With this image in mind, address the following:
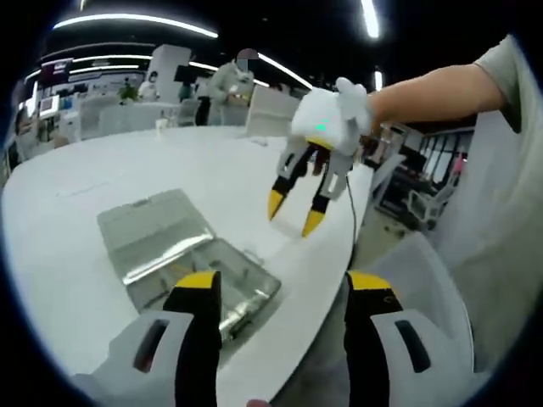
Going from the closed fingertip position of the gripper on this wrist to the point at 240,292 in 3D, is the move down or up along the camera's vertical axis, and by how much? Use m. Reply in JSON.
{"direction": "down", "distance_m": 0.058}

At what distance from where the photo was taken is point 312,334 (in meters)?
0.192

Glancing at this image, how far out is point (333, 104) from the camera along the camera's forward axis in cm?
15.0

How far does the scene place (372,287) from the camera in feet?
0.269

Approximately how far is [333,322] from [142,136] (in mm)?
1063

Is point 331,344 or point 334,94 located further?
point 331,344

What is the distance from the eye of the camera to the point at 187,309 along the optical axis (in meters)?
0.064

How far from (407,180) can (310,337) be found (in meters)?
3.014

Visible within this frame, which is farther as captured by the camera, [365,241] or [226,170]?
[365,241]

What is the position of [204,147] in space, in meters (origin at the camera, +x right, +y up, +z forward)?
(-0.348, 0.231, 0.764)

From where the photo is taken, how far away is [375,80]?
339.0 centimetres

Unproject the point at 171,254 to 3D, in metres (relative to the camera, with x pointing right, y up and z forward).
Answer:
(-0.144, -0.078, 0.202)

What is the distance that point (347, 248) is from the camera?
391mm

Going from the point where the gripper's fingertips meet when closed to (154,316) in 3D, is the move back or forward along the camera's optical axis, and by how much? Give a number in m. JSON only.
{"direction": "back", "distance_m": 0.072}

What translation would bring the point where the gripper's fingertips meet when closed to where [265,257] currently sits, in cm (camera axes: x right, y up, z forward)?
(-2.2, -5.7, 18.4)

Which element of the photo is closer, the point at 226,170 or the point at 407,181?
the point at 226,170

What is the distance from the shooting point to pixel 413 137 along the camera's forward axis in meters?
3.986

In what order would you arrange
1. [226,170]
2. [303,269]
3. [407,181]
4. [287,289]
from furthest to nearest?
[407,181] → [226,170] → [303,269] → [287,289]

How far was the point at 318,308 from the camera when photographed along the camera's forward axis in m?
0.236

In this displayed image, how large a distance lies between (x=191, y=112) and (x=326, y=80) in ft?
12.165

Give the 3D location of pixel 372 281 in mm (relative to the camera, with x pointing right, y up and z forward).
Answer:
(56, -51, 88)

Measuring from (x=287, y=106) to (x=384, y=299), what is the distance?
1.545 meters

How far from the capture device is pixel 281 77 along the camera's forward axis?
13.773 ft

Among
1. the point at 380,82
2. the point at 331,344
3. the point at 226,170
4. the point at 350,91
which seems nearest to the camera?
the point at 350,91

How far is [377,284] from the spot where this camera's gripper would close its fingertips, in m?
0.071

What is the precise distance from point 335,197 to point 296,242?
173 millimetres

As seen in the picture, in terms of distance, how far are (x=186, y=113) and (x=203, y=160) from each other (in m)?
2.361
